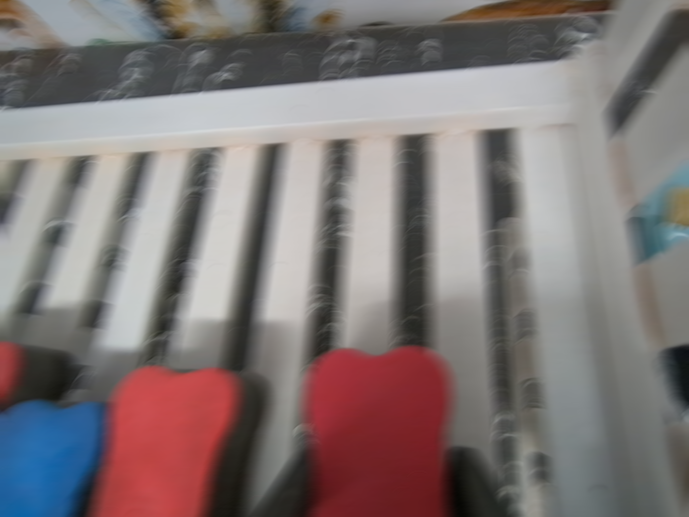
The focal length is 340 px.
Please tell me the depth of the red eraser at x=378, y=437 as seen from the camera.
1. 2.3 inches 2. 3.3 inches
2. 3.3 inches
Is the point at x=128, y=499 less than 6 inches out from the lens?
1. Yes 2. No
1. Yes
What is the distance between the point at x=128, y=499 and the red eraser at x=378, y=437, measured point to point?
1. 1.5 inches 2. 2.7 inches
2. 2.7 inches
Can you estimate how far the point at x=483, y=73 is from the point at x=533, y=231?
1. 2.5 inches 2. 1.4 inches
1. 2.5 inches
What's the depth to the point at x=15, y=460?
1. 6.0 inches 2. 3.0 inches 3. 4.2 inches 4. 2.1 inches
3. 4.2 inches
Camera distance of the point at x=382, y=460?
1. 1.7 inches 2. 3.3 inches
2. 3.3 inches
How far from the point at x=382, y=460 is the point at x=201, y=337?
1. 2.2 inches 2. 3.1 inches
2. 3.1 inches
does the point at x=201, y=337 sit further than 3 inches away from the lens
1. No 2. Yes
2. Yes
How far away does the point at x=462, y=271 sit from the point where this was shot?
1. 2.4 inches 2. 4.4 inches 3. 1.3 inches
2. 4.4 inches
